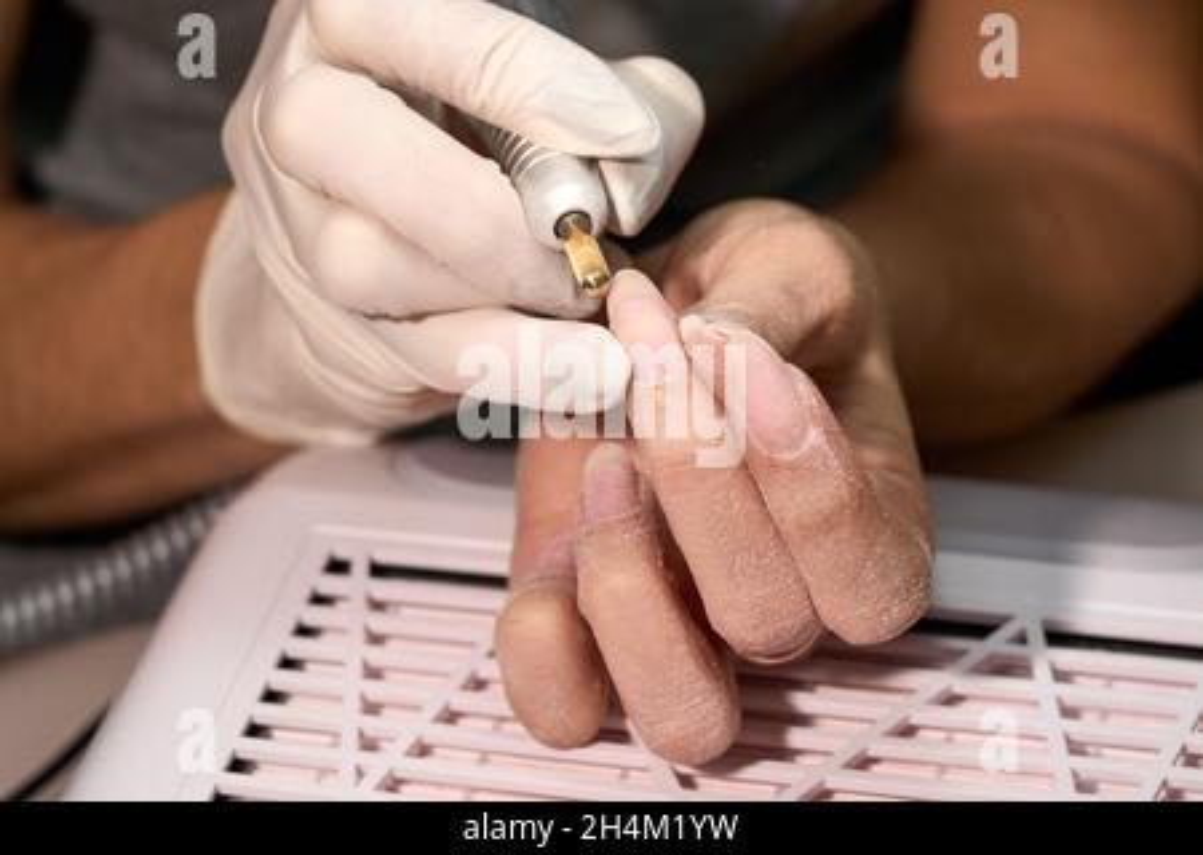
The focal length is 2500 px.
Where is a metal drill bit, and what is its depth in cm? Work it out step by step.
Location: (584, 255)
Endpoints: (568, 215), (600, 297)
Apparent size = sqrt((600 - 568)**2 + (297 - 215)**2) = 88 px
Actual size ~ 1.3 cm
Depth = focal length * actual size / apparent size = 2500 * 1.3 / 88 = 36.9 cm
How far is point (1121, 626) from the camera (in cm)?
43.0
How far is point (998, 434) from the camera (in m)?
0.524
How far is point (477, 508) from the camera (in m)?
0.467
